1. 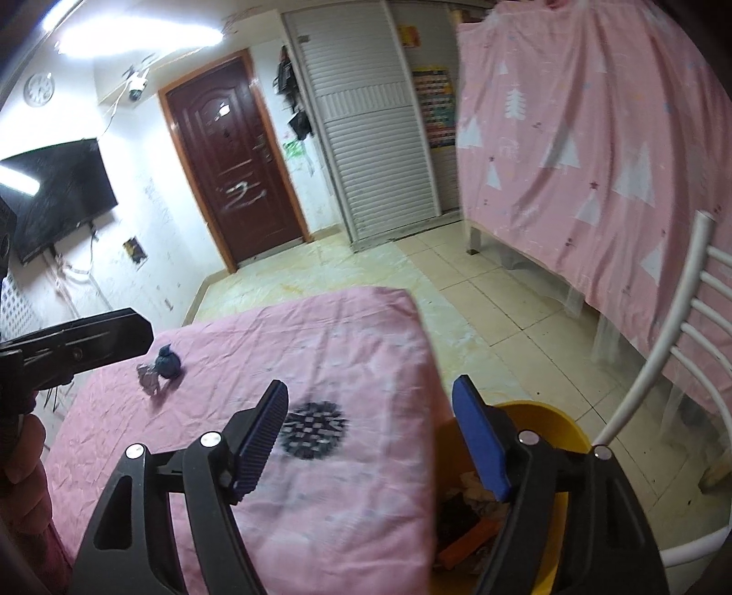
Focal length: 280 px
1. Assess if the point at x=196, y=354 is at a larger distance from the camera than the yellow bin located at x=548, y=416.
Yes.
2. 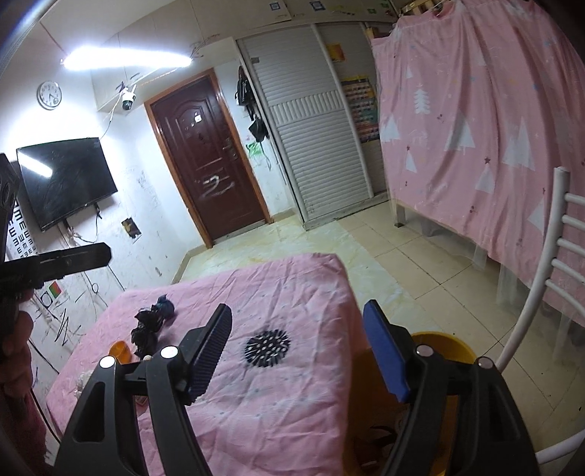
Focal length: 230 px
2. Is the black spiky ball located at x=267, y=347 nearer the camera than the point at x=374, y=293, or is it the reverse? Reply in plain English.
The black spiky ball located at x=267, y=347 is closer to the camera.
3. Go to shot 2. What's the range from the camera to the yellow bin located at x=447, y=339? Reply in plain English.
Close to 24.3 centimetres.
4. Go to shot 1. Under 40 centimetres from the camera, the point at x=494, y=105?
No.
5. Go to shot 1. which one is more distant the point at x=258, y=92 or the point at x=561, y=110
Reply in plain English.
The point at x=258, y=92, it's more distant.
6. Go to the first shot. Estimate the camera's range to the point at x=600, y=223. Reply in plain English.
73.2 centimetres.
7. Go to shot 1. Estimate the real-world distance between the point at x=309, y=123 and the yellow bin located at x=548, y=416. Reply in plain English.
I get 199.9 centimetres.
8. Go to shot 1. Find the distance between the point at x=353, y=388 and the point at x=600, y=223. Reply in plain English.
109.0 centimetres or so.
